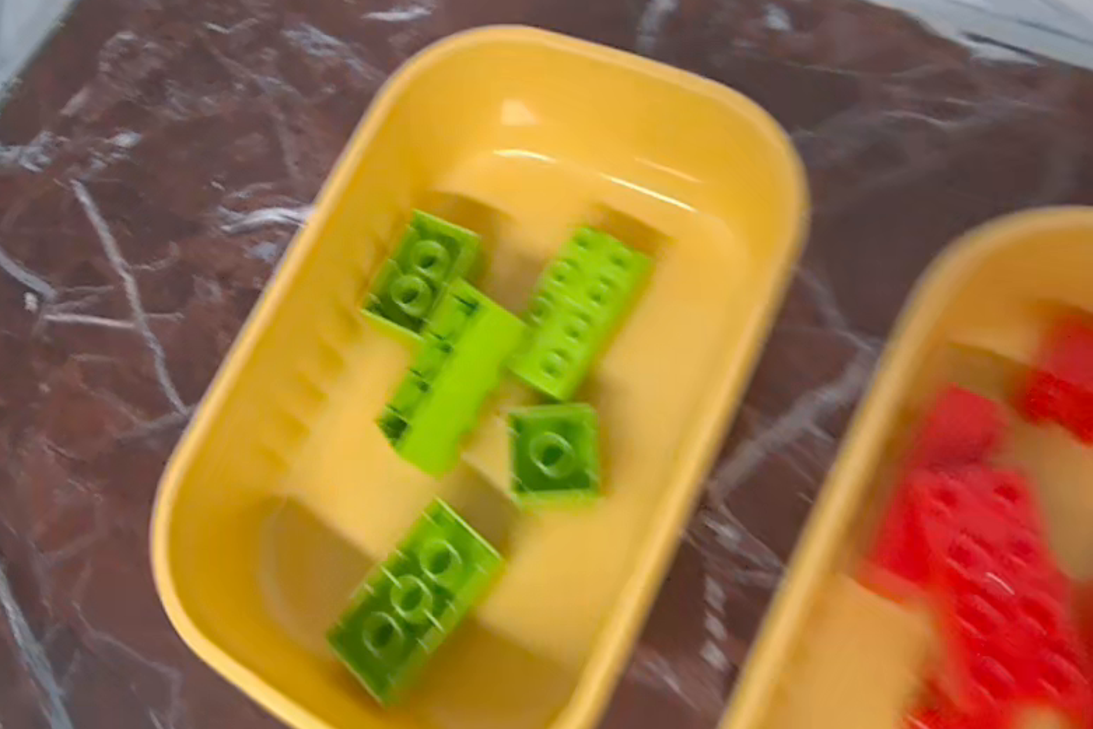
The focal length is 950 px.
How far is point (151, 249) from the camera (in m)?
0.455
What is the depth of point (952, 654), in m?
0.265
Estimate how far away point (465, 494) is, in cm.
36.8
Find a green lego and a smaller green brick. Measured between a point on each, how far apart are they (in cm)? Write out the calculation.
Green lego: at (431, 578), depth ~ 34.7 cm
Smaller green brick: at (441, 252), depth ~ 38.5 cm
Offset across the image ~ 11.5 cm
Depth offset = 38.5 - 34.7 = 3.8 cm
Distance = sqrt(offset across the image**2 + depth offset**2) = sqrt(11.5**2 + 3.8**2) = 12.1 cm
